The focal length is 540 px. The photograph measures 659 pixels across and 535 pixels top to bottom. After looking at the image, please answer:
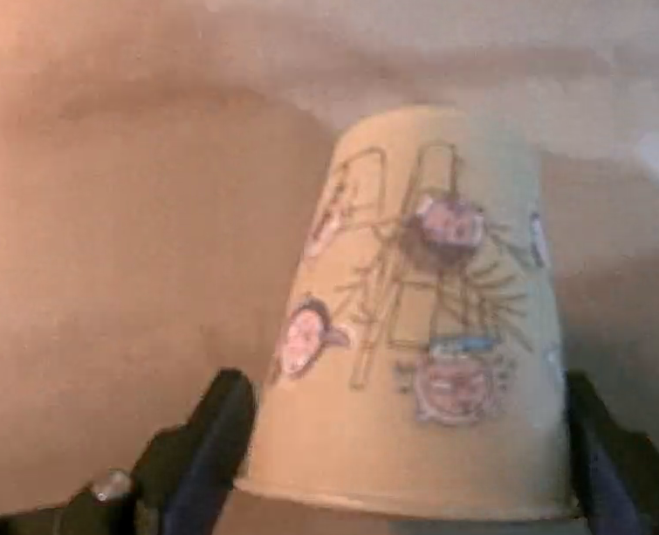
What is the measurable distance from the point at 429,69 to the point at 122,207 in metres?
0.14

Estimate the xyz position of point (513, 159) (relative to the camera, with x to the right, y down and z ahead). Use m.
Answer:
(0.040, -0.024, 0.110)

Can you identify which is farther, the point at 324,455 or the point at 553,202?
the point at 553,202

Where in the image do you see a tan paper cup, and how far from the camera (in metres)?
[419,318], 0.087 metres

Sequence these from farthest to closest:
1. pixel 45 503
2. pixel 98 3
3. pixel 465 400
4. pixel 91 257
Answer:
pixel 98 3 > pixel 91 257 > pixel 45 503 > pixel 465 400

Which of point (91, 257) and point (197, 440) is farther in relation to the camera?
point (91, 257)

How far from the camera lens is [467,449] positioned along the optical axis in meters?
0.08

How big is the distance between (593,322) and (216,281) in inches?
5.66

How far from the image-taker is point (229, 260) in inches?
6.74

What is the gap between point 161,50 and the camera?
188mm

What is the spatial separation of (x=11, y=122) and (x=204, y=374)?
115 millimetres

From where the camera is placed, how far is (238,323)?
0.545 ft

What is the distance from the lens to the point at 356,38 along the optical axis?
21.0 centimetres

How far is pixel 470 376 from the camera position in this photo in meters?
0.08

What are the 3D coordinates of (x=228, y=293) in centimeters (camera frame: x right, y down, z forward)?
(-3.2, 0.8, 16.8)

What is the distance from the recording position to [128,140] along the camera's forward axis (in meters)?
0.17

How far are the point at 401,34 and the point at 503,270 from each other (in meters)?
0.16

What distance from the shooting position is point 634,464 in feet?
0.24
